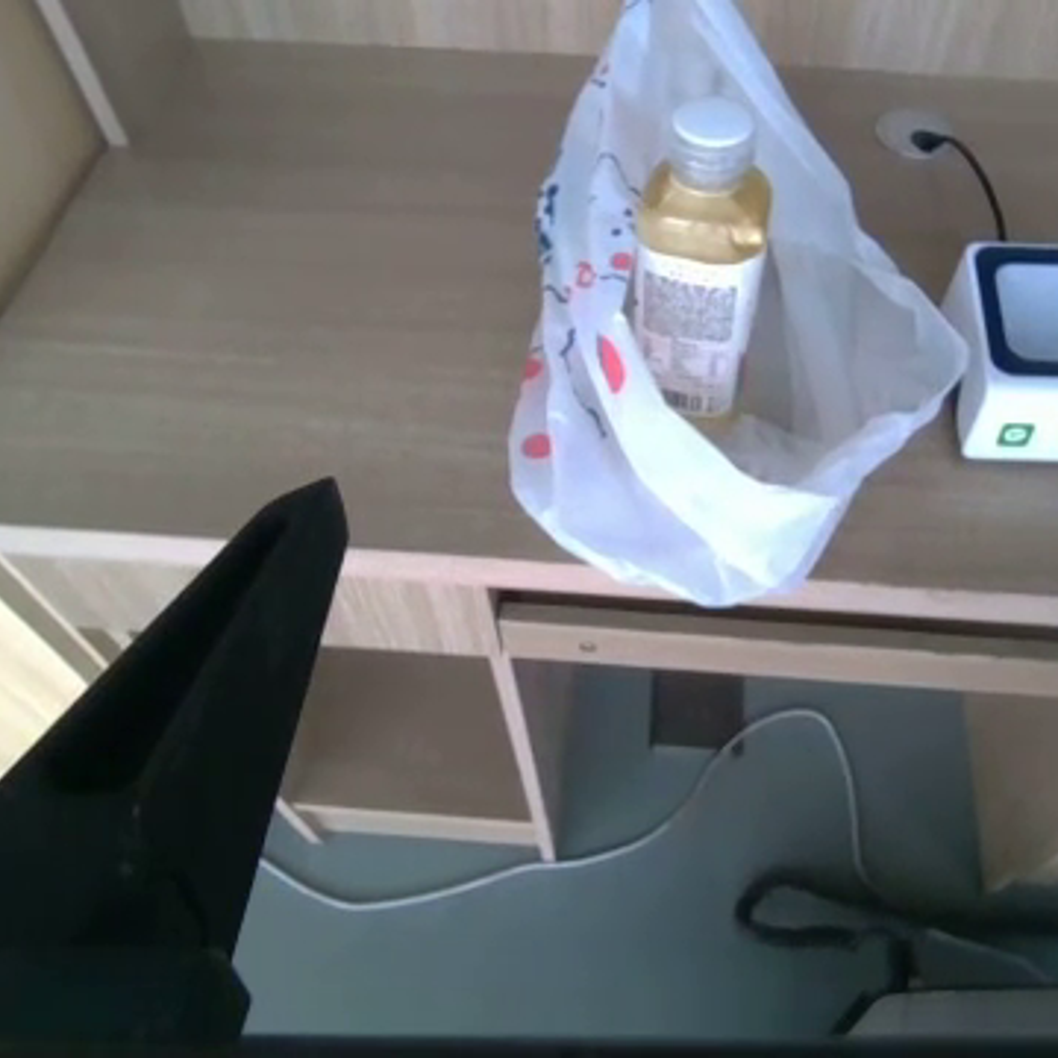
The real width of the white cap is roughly 1.3 inches.
